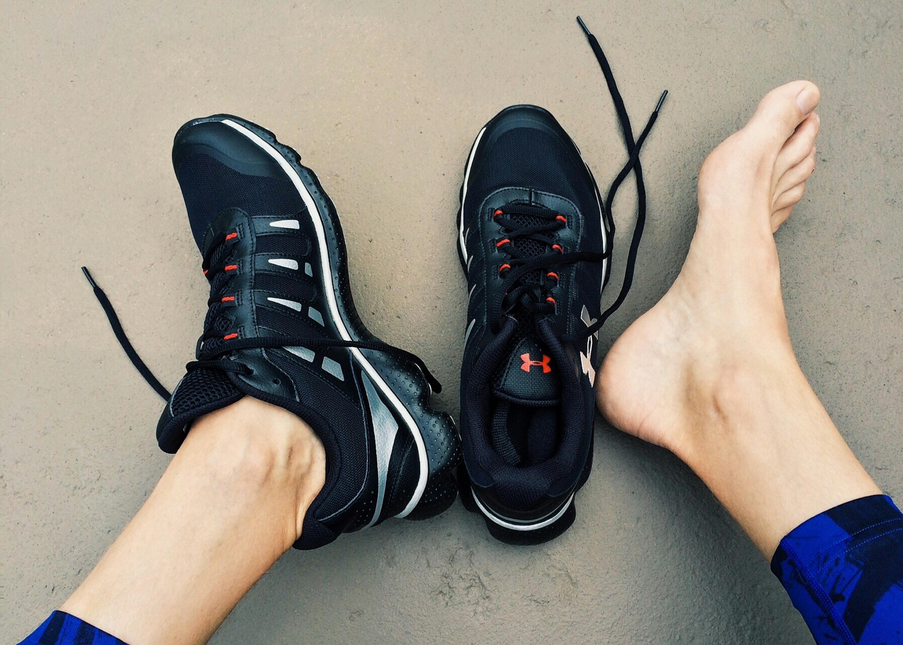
distance the black shoelace @ 244,342 to the mesh shoe upper @ 302,333: 1.6 in.
distance the white stripe on midsole @ 336,311 to the shoe outsole @ 382,363: 1.9 in.
distance the spot at 852,68 to the spot at 860,49: 0.6 in.
distance the spot at 661,38 to the spot at 893,480: 13.5 in.
measured depth of the spot at 661,38: 20.0 in.
